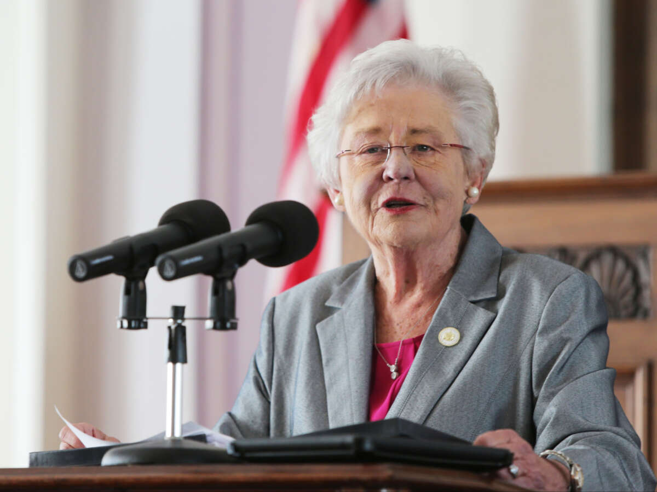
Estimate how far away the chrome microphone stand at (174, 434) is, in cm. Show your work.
Edges: (173, 306), (173, 465)
Real size parallel to the image plane ≈ 17.0 cm
Size in pixels = 465 - 306 = 159 px
Focal length ≈ 4490 px
Distance from the camera = focal length * real size / size in pixels = 4490 * 17.0 / 159 = 480.1 cm
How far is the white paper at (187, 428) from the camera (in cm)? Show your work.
Edges: (60, 418), (234, 439)
Real size parallel to the image plane ≈ 19.3 cm
Size in pixels = sqrt((234 - 60)^2 + (439 - 418)^2) = 175 px
Distance from the camera = focal length * real size / size in pixels = 4490 * 19.3 / 175 = 495.2 cm
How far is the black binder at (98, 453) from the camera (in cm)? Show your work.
Edges: (29, 462), (206, 441)
Real size parallel to the image plane ≈ 19.4 cm
Size in pixels = sqrt((206 - 29)^2 + (462 - 441)^2) = 178 px
Distance from the camera = focal length * real size / size in pixels = 4490 * 19.4 / 178 = 489.4 cm
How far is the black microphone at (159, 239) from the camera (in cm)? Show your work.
Edges: (77, 282), (223, 210)
Real size parallel to the image plane ≈ 17.6 cm
Size in pixels = sqrt((223 - 77)^2 + (282 - 210)^2) = 163 px
Distance from the camera = focal length * real size / size in pixels = 4490 * 17.6 / 163 = 484.8 cm
